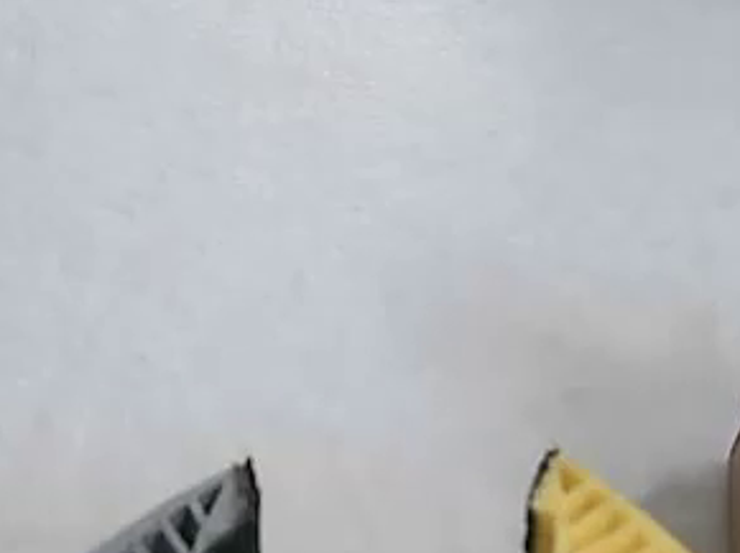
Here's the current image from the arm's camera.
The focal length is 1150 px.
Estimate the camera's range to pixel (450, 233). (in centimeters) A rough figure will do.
32 centimeters
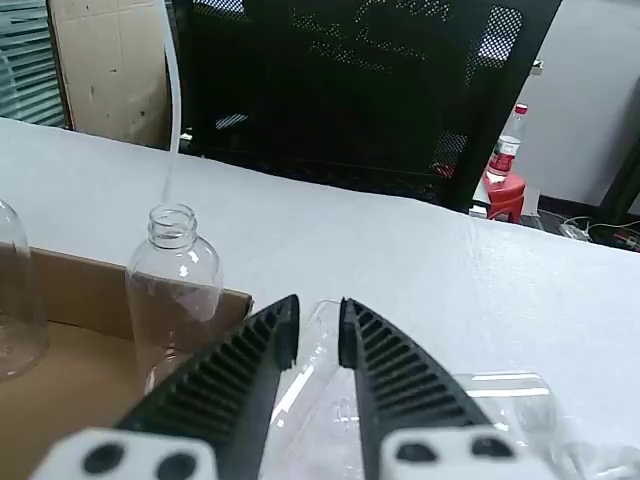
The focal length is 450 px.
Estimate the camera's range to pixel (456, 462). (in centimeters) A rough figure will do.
7 centimeters
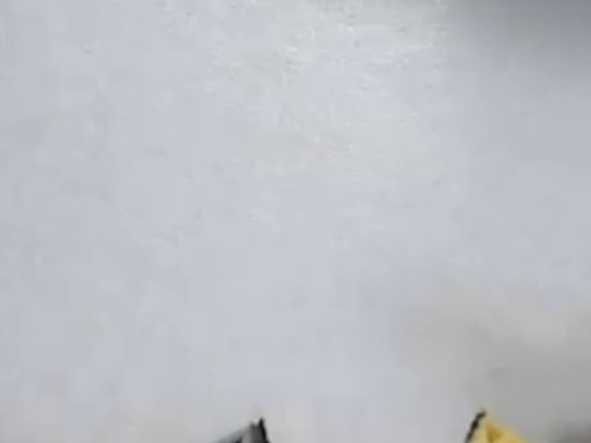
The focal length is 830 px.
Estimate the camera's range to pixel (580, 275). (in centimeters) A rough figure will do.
31 centimeters
